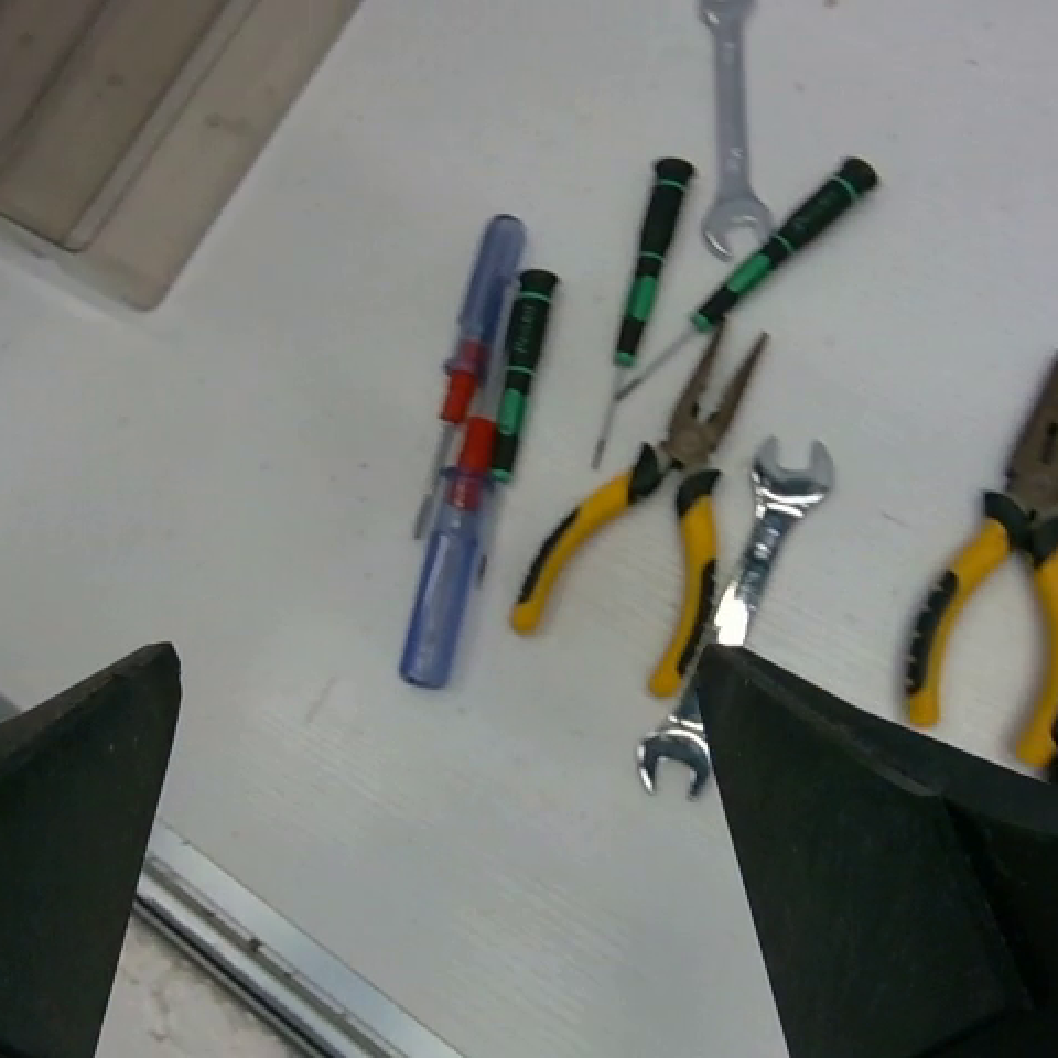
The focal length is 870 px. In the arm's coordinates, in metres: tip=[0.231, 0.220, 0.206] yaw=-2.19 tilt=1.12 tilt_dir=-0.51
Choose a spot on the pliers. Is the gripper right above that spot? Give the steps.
Pliers: at (691, 439)
Going straight down, the gripper lands at: (565, 730)
Error right in the image ≈ 0.060 m
Error up in the image ≈ 0.118 m
Image right, in the arm's axes = (cos(yaw), sin(yaw)) = (cos(-2.19), sin(-2.19)) = (-0.580, -0.814)
Image up, in the arm's axes = (-sin(yaw), cos(yaw)) = (0.814, -0.580)
Move = error right * image right + error up * image up = 0.060 * (-0.580, -0.814) + 0.118 * (0.814, -0.580) = (0.061, -0.117) m
Goal = tip + move = (0.231, 0.220) + (0.061, -0.117) = (0.292, 0.103) m
Length of the move = sqrt(0.061^2 + (-0.117)^2) = 0.132 m
Lined up (within 0.02 m)? 0.132 >= 0.02, so no
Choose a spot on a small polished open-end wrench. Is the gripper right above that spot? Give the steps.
Small polished open-end wrench: at (783, 494)
Going straight down, the gripper lands at: (565, 730)
Error right in the image ≈ 0.095 m
Error up in the image ≈ 0.092 m
Image right, in the arm's axes = (cos(yaw), sin(yaw)) = (cos(-2.19), sin(-2.19)) = (-0.580, -0.814)
Image up, in the arm's axes = (-sin(yaw), cos(yaw)) = (0.814, -0.580)
Move = error right * image right + error up * image up = 0.095 * (-0.580, -0.814) + 0.092 * (0.814, -0.580) = (0.020, -0.131) m
Goal = tip + move = (0.231, 0.220) + (0.020, -0.131) = (0.251, 0.089) m
Length of the move = sqrt(0.020^2 + (-0.131)^2) = 0.133 m
Lined up (within 0.02 m)? 0.133 >= 0.02, so no
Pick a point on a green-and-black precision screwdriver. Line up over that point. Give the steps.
Green-and-black precision screwdriver: at (671, 170)
Going straight down, the gripper lands at: (565, 730)
Error right in the image ≈ 0.063 m
Error up in the image ≈ 0.248 m
Image right, in the arm's axes = (cos(yaw), sin(yaw)) = (cos(-2.19), sin(-2.19)) = (-0.580, -0.814)
Image up, in the arm's axes = (-sin(yaw), cos(yaw)) = (0.814, -0.580)
Move = error right * image right + error up * image up = 0.063 * (-0.580, -0.814) + 0.248 * (0.814, -0.580) = (0.165, -0.195) m
Goal = tip + move = (0.231, 0.220) + (0.165, -0.195) = (0.396, 0.025) m
Length of the move = sqrt(0.165^2 + (-0.195)^2) = 0.255 m
Lined up to begin with (within 0.02 m)? 0.255 >= 0.02, so no
